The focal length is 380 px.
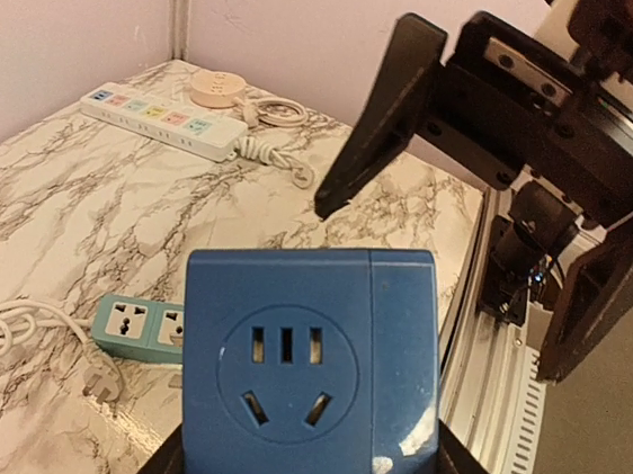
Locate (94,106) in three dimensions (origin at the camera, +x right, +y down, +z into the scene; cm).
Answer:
(-36.7, -21.9, 53.2)

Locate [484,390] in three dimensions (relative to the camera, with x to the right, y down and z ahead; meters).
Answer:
(0.178, 0.160, 0.352)

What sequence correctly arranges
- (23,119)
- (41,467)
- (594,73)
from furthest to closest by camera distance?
(23,119) > (41,467) > (594,73)

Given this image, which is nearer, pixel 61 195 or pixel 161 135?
pixel 61 195

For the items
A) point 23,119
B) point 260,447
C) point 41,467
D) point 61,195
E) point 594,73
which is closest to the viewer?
point 260,447

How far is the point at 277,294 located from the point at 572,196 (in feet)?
0.460

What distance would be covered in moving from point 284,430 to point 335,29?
0.676 m

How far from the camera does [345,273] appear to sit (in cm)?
8.3

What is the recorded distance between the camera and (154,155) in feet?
1.662

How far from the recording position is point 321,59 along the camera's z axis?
657mm

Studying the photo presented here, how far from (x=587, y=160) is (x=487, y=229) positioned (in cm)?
44.8

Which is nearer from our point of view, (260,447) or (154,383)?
(260,447)

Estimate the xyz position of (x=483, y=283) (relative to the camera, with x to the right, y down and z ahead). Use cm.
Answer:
(21.3, 5.8, 45.1)

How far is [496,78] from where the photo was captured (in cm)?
13.4

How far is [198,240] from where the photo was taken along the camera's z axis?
41.8cm

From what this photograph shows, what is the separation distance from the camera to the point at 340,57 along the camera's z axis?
0.639 meters

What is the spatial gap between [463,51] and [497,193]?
545 mm

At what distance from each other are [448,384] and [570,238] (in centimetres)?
21.8

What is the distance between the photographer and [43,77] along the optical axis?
49.9 centimetres

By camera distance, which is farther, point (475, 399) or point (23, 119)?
point (23, 119)

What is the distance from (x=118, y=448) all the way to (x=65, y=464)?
51 mm

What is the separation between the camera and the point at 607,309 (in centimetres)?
9.9

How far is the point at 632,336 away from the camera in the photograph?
0.445 meters
